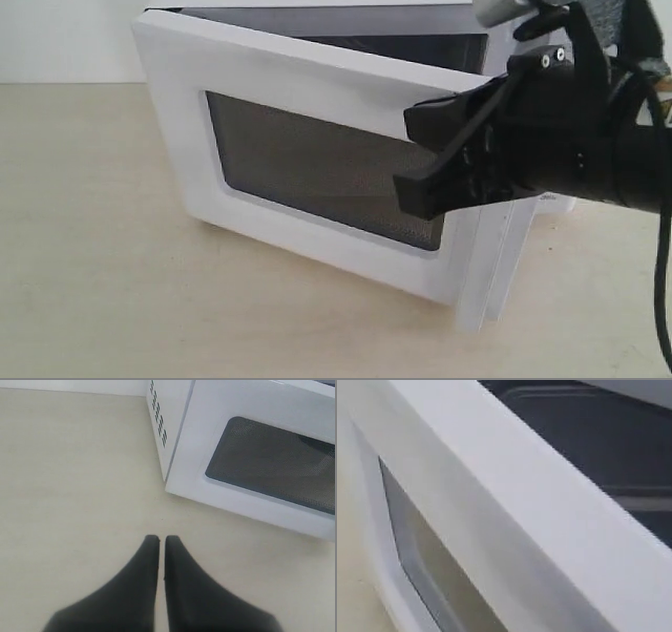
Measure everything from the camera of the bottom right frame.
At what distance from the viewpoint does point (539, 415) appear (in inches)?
16.45

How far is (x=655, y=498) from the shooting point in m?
0.349

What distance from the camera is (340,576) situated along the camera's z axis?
0.475 meters

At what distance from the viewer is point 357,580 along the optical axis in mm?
472

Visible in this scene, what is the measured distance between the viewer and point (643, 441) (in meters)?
0.391

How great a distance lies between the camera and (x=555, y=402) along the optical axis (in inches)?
16.96

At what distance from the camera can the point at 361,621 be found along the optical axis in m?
0.439

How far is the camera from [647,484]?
0.358 meters
